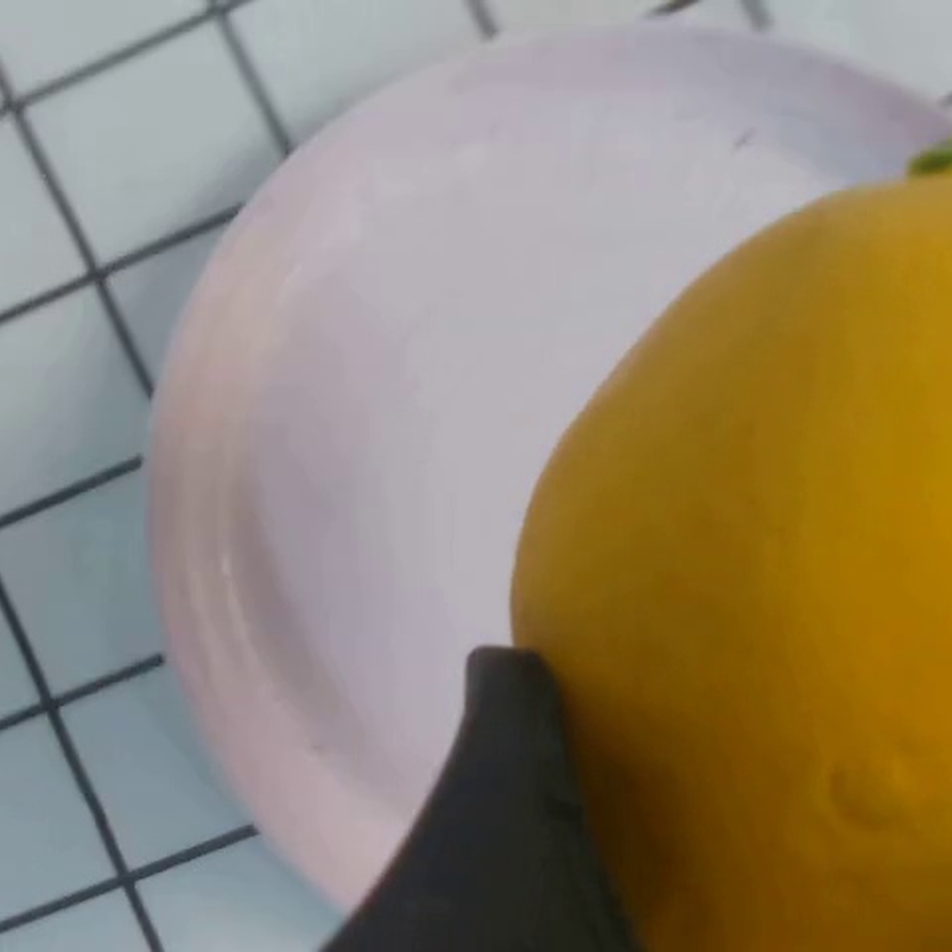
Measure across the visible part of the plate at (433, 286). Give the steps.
Physical span ≈ 16.2 cm
Edges: (186, 683), (760, 39)
Apparent span = √((760 - 186)² + (683 - 39)²) = 863 px
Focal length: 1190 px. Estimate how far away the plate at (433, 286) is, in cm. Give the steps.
Distance from the camera = focal length × physical span / apparent span = 1190 × 16.2 / 863 = 22.3 cm
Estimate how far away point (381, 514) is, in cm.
24.3
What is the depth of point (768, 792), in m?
0.083
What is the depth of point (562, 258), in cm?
23.8
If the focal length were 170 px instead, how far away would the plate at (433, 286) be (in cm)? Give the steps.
Distance from the camera = focal length × physical span / apparent span = 170 × 16.2 / 863 = 3.2 cm
